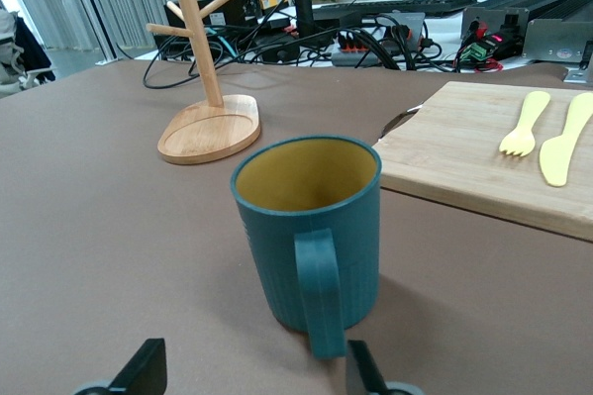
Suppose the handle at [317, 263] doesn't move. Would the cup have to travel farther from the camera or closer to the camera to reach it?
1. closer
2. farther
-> 1.
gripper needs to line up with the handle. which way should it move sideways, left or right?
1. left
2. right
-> 2.
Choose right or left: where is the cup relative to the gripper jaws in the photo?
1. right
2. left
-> 1.
